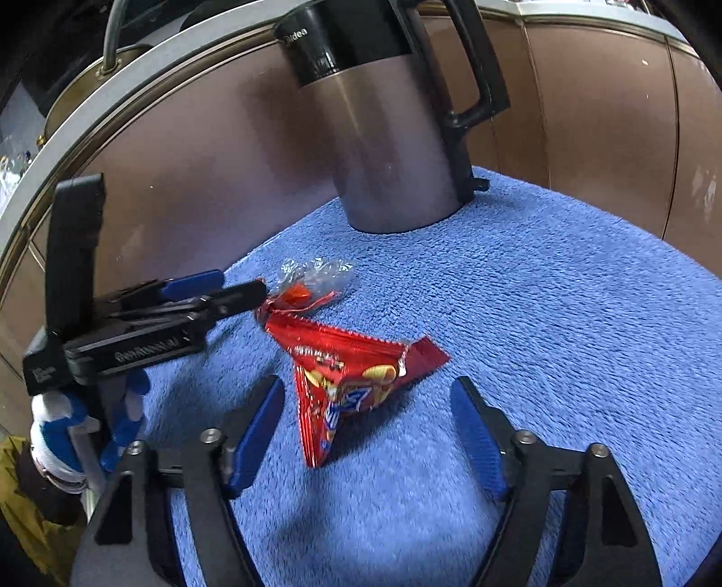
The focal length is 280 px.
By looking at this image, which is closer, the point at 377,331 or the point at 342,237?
the point at 377,331

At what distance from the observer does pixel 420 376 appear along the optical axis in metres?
0.15

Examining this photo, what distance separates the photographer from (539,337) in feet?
0.45

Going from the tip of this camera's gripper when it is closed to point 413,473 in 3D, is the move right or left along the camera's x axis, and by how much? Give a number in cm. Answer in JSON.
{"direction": "right", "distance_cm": 2.1}

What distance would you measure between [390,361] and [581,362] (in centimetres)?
10.7

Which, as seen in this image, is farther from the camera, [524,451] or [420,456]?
[420,456]

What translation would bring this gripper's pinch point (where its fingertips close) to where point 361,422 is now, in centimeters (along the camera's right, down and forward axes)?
(-0.4, 2.7, 1.5)

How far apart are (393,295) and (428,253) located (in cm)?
5.1

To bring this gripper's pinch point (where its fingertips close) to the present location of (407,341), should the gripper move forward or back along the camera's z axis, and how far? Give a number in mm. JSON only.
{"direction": "forward", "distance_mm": 42}

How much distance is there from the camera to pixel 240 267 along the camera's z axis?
0.34 meters

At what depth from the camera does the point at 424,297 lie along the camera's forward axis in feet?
0.63

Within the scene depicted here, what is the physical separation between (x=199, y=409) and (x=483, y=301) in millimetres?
235

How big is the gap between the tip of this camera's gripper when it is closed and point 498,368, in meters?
0.07

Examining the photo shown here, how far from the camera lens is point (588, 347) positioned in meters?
0.12

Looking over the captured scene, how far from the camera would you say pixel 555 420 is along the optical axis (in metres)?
0.10

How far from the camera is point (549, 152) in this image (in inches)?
25.33

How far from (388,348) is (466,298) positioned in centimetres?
7.9

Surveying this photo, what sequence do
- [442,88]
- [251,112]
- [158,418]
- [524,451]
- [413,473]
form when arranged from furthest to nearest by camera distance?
[251,112] > [158,418] > [442,88] > [413,473] > [524,451]

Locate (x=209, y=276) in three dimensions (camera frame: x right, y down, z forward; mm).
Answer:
(-132, -26, 207)

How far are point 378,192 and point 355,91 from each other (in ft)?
0.32

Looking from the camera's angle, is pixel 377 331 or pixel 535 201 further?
pixel 535 201

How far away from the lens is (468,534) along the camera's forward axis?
0.279ft

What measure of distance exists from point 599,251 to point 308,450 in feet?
0.80

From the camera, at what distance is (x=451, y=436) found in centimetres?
12.2

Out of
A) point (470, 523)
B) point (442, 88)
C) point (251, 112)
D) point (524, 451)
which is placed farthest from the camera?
point (251, 112)

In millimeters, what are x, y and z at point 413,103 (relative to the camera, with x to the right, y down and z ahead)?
(38, -165, 180)

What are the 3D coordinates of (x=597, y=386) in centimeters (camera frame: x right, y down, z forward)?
(12.1, 4.2, 10.4)
